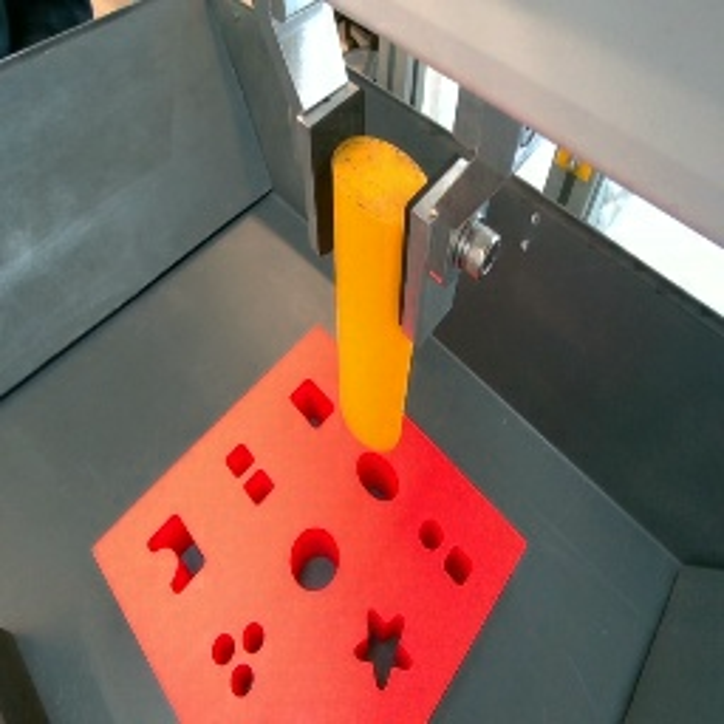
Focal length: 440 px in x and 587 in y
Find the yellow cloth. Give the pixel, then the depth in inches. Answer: The camera can't see the yellow cloth from here.
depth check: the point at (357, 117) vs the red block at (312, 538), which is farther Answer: The red block at (312, 538) is the more distant one.
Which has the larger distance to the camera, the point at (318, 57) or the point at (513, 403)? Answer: The point at (513, 403) is the farther one.
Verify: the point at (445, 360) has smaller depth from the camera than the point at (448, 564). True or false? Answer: False
